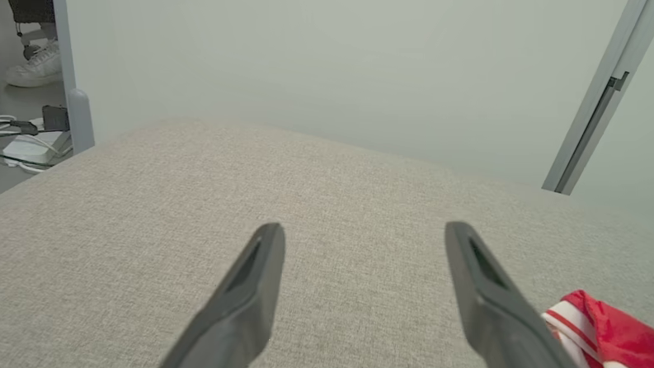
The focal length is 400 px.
**Question:** How far apart are point (634, 32) and point (357, 304) in real space, point to point?
**Answer:** My estimate is 28.0 inches.

**Question:** Check whether point (391, 340) lies at a greater depth than point (232, 96). Return a boolean.
**Answer:** False

**Question:** Is it point (207, 80) or point (366, 328) that's closer to the camera?
**Answer:** Point (366, 328) is closer to the camera.

**Question:** Tell me the distance from the viewpoint to point (648, 310).
**Answer:** I'd estimate 10.6 inches.

**Question:** I'm checking: point (357, 304) further than 7 inches from the camera? Return a boolean.
**Answer:** True

